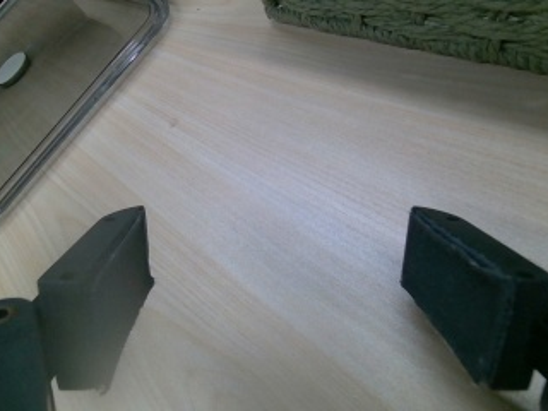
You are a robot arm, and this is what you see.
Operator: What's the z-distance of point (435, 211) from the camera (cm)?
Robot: Approx. 9.2 cm.
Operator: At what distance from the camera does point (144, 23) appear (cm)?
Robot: Approx. 25.1 cm.
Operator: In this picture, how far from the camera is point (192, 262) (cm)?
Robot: Approx. 15.2 cm.
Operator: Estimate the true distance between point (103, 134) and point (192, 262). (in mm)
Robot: Approx. 116 mm.
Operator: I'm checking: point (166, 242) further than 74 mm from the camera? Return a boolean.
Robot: True
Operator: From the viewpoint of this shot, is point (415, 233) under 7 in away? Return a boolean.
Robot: True
